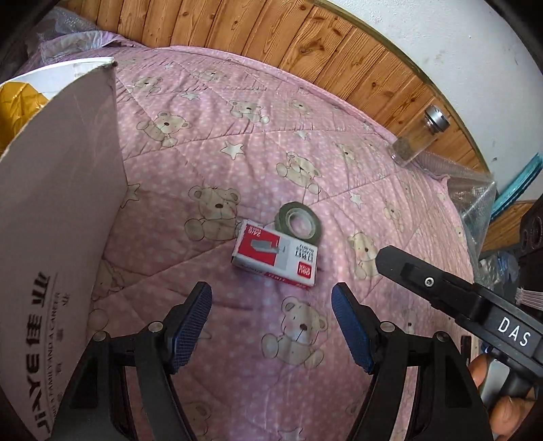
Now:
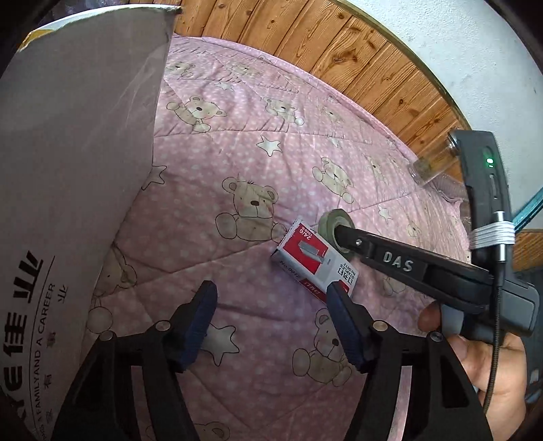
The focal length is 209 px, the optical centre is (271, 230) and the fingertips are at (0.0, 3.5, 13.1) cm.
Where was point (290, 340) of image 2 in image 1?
[258, 326]
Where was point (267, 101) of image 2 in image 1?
[232, 104]
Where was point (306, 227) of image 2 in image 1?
[255, 225]
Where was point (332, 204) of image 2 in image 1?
[297, 197]
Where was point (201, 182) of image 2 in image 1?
[169, 195]
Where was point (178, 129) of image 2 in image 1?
[148, 147]
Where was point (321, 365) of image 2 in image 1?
[290, 349]
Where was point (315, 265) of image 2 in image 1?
[271, 257]
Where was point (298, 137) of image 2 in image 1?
[262, 136]
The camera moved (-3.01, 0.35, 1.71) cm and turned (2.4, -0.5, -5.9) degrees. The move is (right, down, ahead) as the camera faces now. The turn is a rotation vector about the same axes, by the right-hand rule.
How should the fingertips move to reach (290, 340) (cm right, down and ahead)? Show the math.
Match in image 1: (258, 326)
Lens distortion: too large to triangulate
Estimated depth ~ 12.9 cm
Right of the camera ~ 1.3 cm
Down from the camera ~ 7.6 cm
From the fingertips = (right, down, depth) - fingertips = (1.3, 7.6, 12.9) - (0.0, 3.5, 13.1) = (1.3, 4.1, -0.2) cm
Would the fingertips close on that exact spot? no
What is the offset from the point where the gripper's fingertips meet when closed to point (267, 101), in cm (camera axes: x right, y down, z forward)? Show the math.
Match in image 1: (232, 104)
Lens distortion: too large to triangulate
Estimated depth ~ 25.6 cm
Right of the camera ~ -0.6 cm
Down from the camera ~ -18.3 cm
From the fingertips = (right, down, depth) - fingertips = (-0.6, -18.3, 25.6) - (0.0, 3.5, 13.1) = (-0.6, -21.8, 12.5) cm
Would the fingertips close on that exact spot? no
